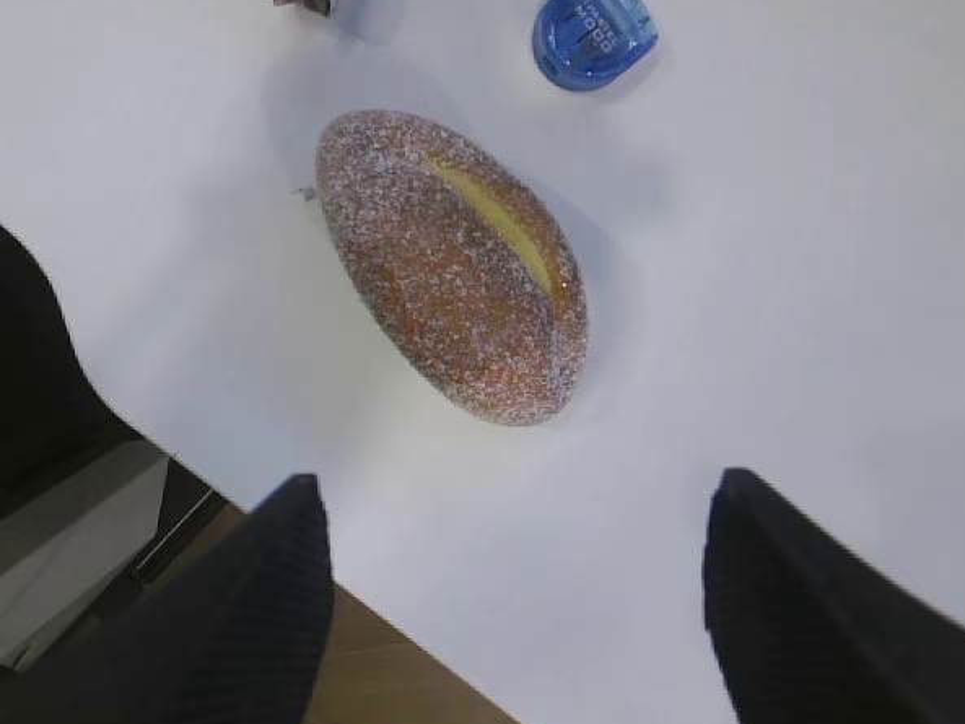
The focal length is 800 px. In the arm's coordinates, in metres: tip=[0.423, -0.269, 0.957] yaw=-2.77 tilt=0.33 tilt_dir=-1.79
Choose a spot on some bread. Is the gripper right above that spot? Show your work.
Bread: pixel (458, 259)
Spot straight below the gripper: (436, 355)
Gap right in the image ≈ 0.007 m
Gap up in the image ≈ 0.028 m
Image right, in the arm's axes = (cos(yaw), sin(yaw)) = (cos(-2.77), sin(-2.77)) = (-0.932, -0.363)
Image up, in the arm's axes = (-sin(yaw), cos(yaw)) = (0.363, -0.932)
Move = gap right × image right + gap up × image up = 0.007 × (-0.932, -0.363) + 0.028 × (0.363, -0.932) = (0.004, -0.029) m
Target = tip + move = (0.423, -0.269) + (0.004, -0.029) = (0.427, -0.298) m
Length of the move = √(0.004² + (-0.029)²) = 0.029 m
Lined up (within 0.02 m)? 0.029 ≥ 0.02, so no
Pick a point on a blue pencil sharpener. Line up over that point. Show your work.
Blue pencil sharpener: pixel (594, 25)
Spot straight below the gripper: (436, 355)
Gap right in the image ≈ 0.061 m
Gap up in the image ≈ 0.103 m
Image right, in the arm's axes = (cos(yaw), sin(yaw)) = (cos(-2.77), sin(-2.77)) = (-0.932, -0.363)
Image up, in the arm's axes = (-sin(yaw), cos(yaw)) = (0.363, -0.932)
Move = gap right × image right + gap up × image up = 0.061 × (-0.932, -0.363) + 0.103 × (0.363, -0.932) = (-0.019, -0.118) m
Target = tip + move = (0.423, -0.269) + (-0.019, -0.118) = (0.404, -0.387) m
Length of the move = √((-0.019)² + (-0.118)²) = 0.120 m
Already lined up (within 0.02 m)? 0.120 ≥ 0.02, so no
